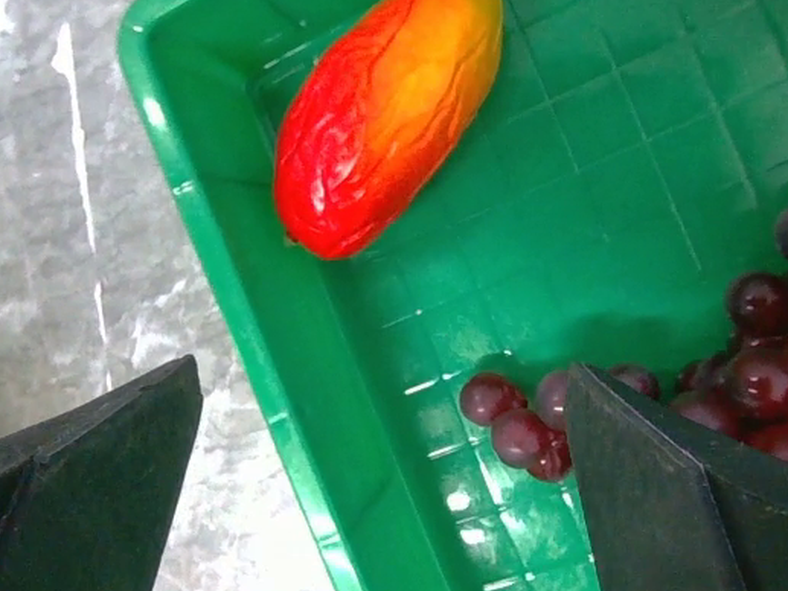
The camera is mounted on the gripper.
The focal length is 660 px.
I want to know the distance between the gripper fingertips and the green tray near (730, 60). 17.3 centimeters.
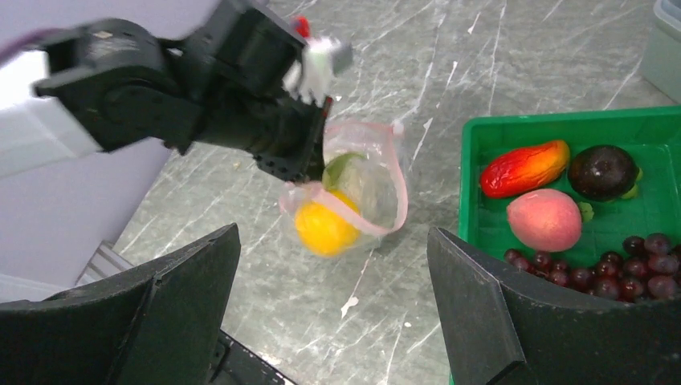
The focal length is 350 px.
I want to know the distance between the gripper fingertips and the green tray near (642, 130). 44.0 centimeters.
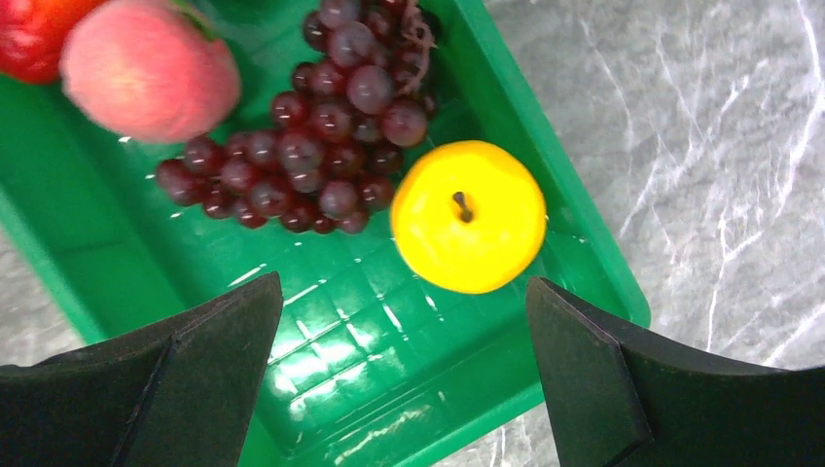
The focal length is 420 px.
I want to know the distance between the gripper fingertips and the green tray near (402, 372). 14.0 centimeters.
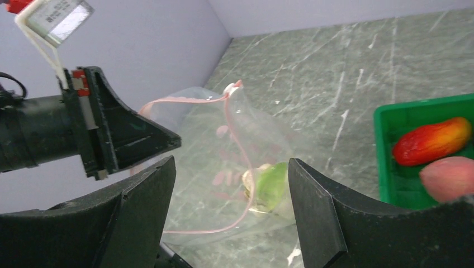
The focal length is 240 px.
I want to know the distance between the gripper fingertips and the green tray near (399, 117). 38.2 centimeters.
